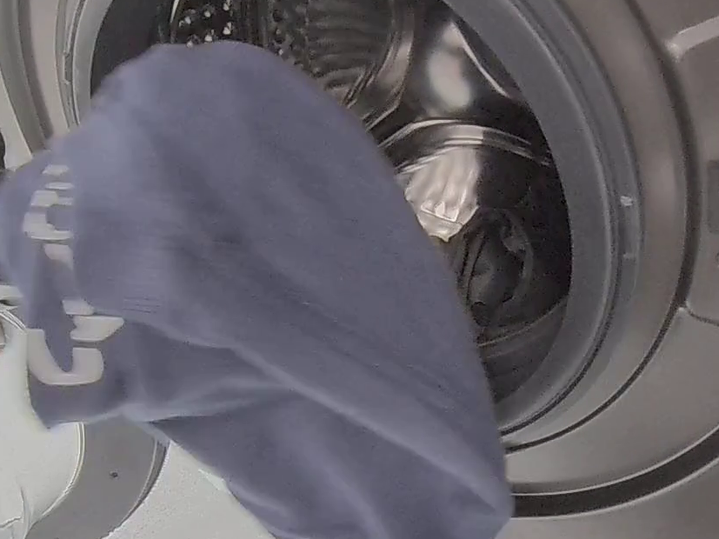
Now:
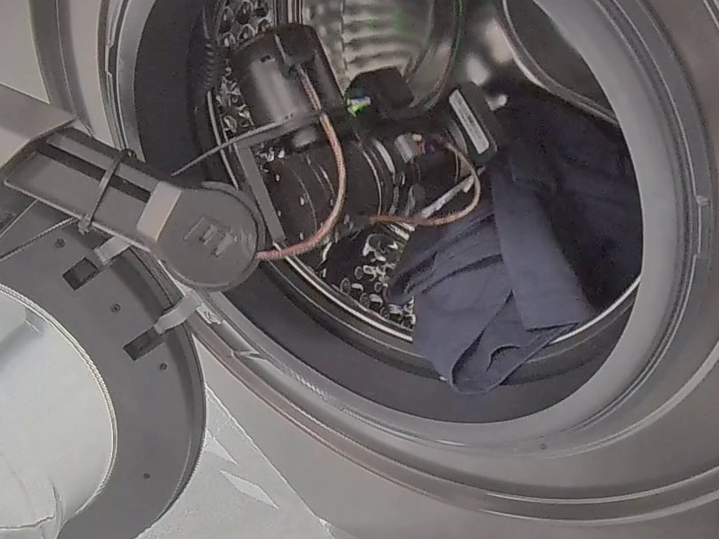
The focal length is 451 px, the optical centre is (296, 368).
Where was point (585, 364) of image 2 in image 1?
[531, 364]
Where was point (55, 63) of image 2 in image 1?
[15, 70]
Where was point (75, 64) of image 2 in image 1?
[36, 71]
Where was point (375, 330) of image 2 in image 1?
hidden
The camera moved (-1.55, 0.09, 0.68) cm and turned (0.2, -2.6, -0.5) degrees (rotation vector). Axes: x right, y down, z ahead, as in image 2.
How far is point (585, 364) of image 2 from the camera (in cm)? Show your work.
In image 1: (531, 364)
Lens distortion: too large to triangulate
Depth: about 22.6 cm
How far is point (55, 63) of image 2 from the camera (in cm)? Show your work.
In image 1: (15, 70)
Lens distortion: too large to triangulate
Depth: about 24.2 cm
